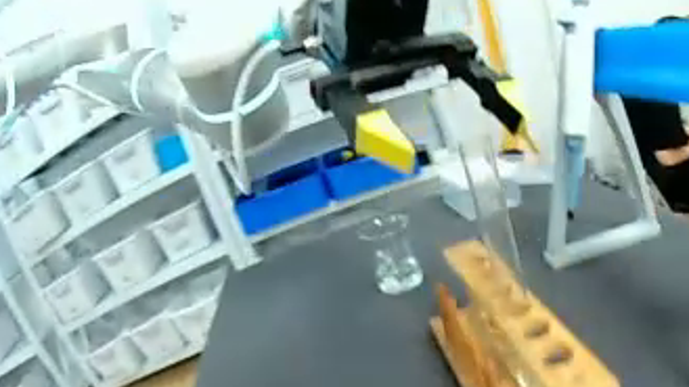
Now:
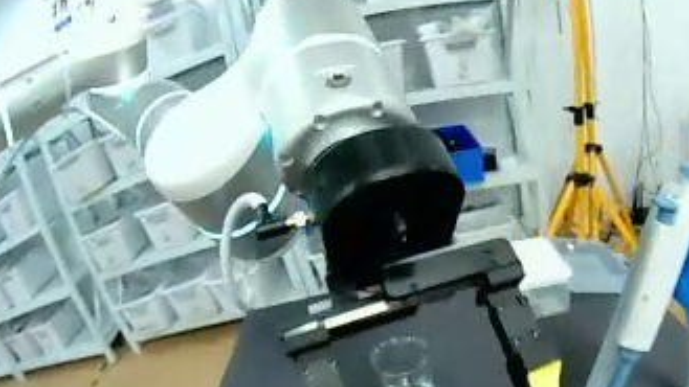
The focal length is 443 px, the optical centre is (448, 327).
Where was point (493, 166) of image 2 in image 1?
[426, 160]
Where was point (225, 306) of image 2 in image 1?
[190, 339]
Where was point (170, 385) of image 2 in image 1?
out of view
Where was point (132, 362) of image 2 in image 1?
out of view
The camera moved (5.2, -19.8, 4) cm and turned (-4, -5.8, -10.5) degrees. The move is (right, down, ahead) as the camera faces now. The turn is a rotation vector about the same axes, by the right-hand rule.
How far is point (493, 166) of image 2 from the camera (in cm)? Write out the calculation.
In image 1: (426, 160)
Lens distortion: too large to triangulate
Depth by eye ≈ 191.1 cm
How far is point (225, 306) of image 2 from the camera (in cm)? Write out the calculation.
In image 1: (190, 339)
Lens distortion: too large to triangulate
Depth by eye ≈ 200.6 cm
